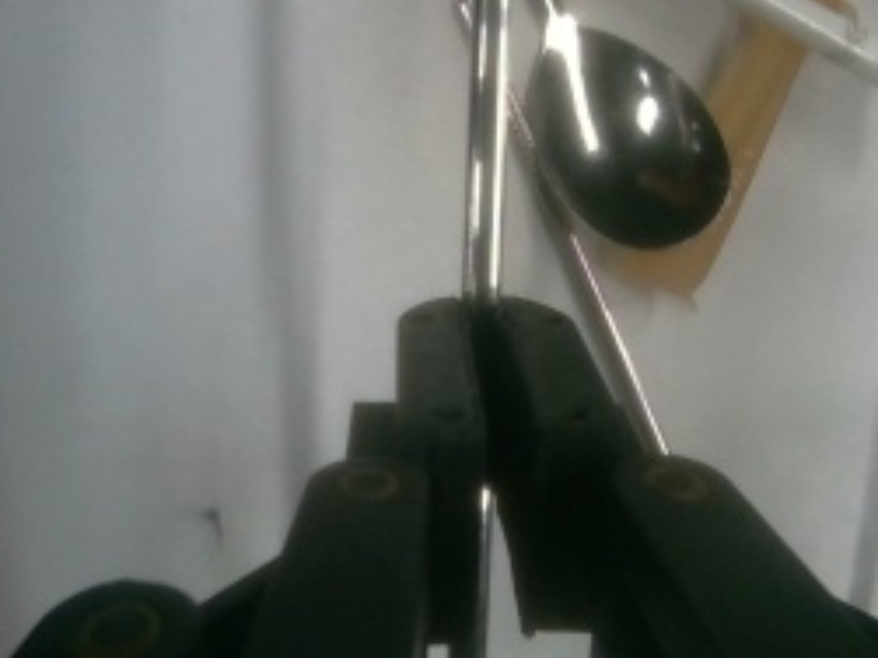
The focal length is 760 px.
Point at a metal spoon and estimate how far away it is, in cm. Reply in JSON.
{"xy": [627, 138], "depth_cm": 15.0}
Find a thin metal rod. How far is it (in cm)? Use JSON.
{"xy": [606, 334], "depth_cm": 18.0}
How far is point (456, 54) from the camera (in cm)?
16.1
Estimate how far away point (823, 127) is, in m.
0.183
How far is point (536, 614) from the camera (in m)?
0.076
